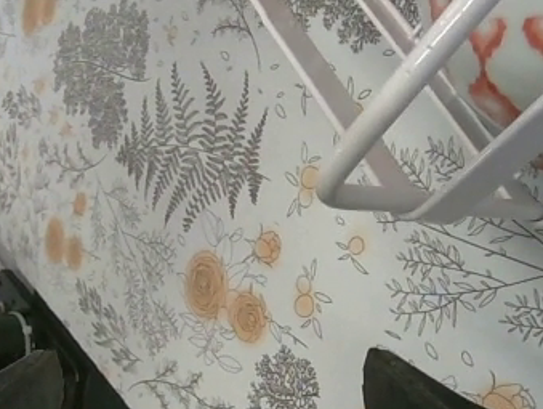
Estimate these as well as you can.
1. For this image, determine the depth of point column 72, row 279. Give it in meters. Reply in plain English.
Close to 0.488 meters.
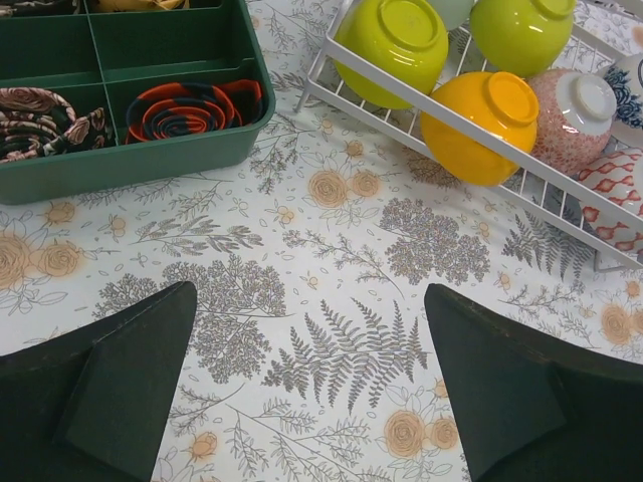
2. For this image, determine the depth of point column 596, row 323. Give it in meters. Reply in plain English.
Close to 0.438 meters.
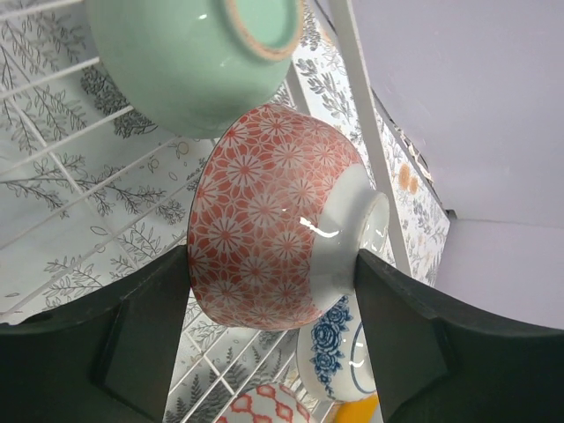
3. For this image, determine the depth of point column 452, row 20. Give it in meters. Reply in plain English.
Close to 0.333 meters.
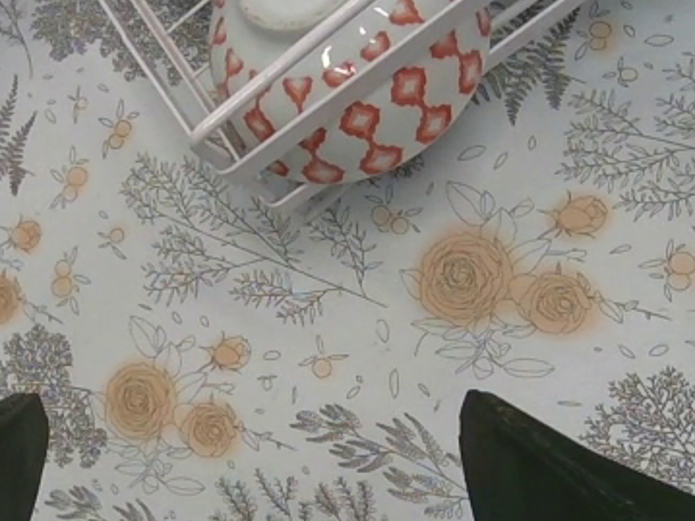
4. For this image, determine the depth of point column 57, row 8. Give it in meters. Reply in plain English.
Close to 0.427 meters.
